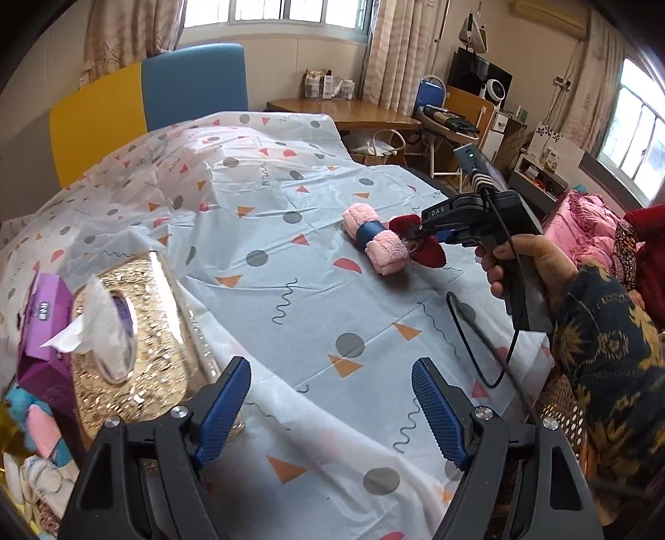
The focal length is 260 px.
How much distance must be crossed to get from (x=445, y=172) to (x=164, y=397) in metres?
2.084

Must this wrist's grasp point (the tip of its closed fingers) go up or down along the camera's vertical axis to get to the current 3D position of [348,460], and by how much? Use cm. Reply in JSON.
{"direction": "down", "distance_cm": 10.9}

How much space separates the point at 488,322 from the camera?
11.93 inches

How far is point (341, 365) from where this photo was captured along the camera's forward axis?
0.831 ft

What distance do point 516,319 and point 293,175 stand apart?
45.7 cm

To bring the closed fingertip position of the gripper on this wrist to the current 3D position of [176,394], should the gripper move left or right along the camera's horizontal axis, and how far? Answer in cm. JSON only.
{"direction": "left", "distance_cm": 9.2}

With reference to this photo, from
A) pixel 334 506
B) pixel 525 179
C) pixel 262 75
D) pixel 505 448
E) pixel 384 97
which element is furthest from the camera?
pixel 525 179

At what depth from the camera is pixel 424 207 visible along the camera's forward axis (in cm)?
45.9

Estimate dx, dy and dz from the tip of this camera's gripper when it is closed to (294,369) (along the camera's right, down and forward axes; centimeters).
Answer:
(-3.6, 4.4, 11.6)

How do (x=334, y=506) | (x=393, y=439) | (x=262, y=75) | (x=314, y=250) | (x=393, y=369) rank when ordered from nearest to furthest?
(x=334, y=506) → (x=393, y=439) → (x=393, y=369) → (x=314, y=250) → (x=262, y=75)

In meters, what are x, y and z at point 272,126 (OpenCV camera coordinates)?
(-0.167, -0.476, 0.616)

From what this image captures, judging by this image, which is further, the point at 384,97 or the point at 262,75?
the point at 384,97

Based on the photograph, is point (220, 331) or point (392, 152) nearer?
point (220, 331)

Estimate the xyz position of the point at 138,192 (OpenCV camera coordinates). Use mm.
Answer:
(-454, -233, 444)

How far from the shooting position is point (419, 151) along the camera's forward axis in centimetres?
162.9

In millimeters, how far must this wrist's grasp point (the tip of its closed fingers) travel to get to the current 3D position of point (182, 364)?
94

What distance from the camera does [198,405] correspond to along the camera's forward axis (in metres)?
0.076

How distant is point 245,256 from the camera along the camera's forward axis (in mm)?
337

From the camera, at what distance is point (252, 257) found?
0.338 metres

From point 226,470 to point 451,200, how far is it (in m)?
0.338

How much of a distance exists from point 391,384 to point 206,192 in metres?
0.387

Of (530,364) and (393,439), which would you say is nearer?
(393,439)

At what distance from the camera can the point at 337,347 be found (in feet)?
0.875

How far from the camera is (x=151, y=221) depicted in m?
0.361

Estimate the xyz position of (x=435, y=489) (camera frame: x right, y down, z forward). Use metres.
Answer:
(0.093, 0.176, 0.161)

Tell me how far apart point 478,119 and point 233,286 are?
2051mm
